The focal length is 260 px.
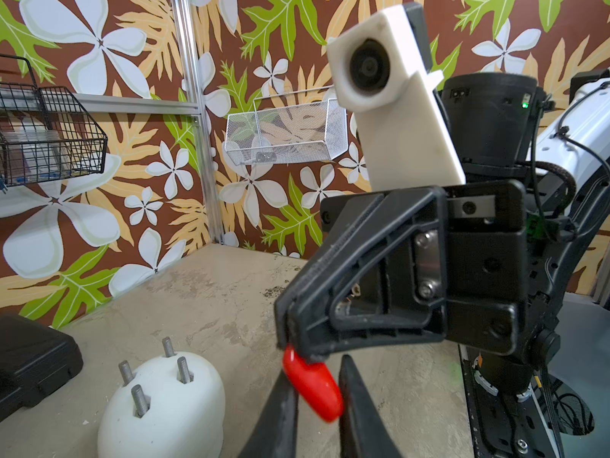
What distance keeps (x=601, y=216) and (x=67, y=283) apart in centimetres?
87.7

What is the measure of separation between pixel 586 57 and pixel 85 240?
3.316ft

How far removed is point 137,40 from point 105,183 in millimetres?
323

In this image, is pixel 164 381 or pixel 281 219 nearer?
pixel 164 381

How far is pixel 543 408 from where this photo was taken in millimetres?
330

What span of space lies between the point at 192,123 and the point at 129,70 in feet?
0.640

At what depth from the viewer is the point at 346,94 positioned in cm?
12.0

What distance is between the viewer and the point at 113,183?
2.021ft

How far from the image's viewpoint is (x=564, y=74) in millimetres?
424

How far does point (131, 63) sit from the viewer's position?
2.014 ft

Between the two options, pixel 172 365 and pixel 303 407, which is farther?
pixel 303 407

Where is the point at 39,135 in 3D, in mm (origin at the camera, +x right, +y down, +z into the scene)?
(-454, -151, 467)

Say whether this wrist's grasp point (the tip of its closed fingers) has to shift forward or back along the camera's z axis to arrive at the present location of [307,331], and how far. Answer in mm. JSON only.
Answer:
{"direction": "back", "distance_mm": 19}

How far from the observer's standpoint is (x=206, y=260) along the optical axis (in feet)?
2.461

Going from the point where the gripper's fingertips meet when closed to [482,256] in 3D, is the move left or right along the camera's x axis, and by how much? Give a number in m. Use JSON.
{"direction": "right", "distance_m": 0.072}

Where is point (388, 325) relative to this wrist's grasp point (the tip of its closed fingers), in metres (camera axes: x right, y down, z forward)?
(0.026, -0.015, 0.000)

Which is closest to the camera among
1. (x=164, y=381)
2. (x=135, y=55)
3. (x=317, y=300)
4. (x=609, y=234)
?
(x=317, y=300)

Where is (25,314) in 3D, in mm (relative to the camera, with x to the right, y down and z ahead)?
(-512, 147, 507)

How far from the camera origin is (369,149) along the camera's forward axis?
0.139m

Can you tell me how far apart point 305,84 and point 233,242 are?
1.790 feet

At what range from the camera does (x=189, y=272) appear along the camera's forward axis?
0.699 m

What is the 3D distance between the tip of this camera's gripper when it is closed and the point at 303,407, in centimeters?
31.7

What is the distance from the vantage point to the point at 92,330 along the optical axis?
511 millimetres

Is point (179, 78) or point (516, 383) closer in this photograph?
point (516, 383)

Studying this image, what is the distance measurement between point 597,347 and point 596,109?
0.408 meters

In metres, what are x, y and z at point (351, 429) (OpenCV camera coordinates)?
(0.012, 0.047, 0.065)

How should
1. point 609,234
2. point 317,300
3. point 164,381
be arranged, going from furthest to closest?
point 609,234
point 164,381
point 317,300
